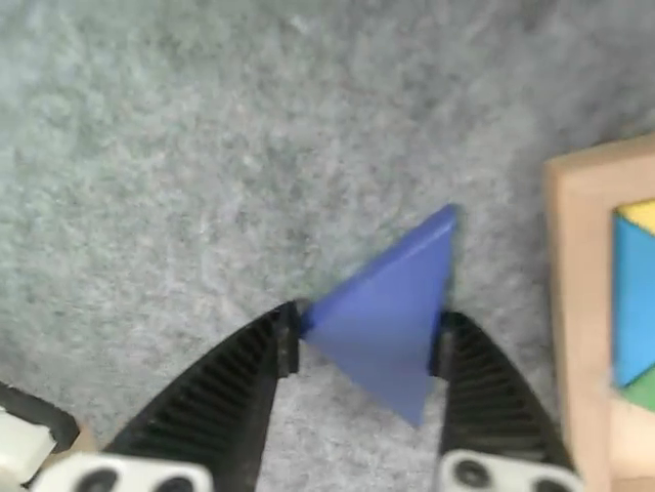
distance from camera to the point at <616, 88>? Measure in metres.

Approximately 0.101m.

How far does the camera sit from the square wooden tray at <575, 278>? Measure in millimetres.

Approximately 109mm.

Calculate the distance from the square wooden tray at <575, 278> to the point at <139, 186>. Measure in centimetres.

Approximately 10.8cm.

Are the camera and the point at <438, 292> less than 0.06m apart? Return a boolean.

False

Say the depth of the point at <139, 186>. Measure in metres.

Approximately 0.118m.

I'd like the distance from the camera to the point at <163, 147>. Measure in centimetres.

Approximately 11.2cm.

